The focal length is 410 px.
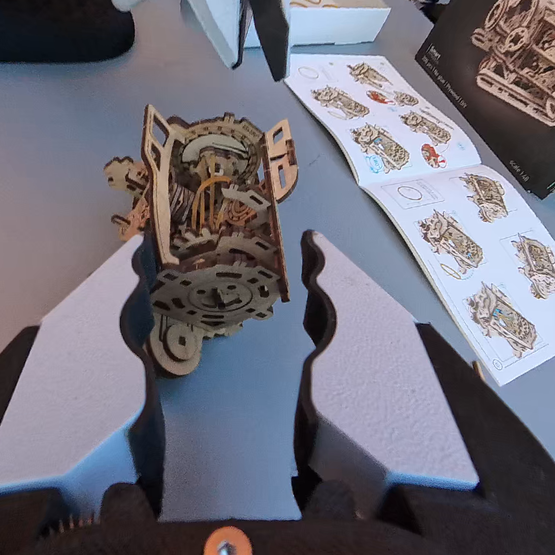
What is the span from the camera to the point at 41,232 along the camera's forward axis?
190 mm

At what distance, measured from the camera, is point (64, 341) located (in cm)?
8.3

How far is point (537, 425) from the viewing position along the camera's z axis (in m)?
0.242

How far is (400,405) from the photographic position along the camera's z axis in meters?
0.077

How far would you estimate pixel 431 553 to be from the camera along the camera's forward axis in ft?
0.174

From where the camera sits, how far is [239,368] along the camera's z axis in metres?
0.193

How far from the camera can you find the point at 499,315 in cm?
27.7

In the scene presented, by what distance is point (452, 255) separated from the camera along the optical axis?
0.940ft

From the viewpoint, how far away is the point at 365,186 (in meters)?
0.298
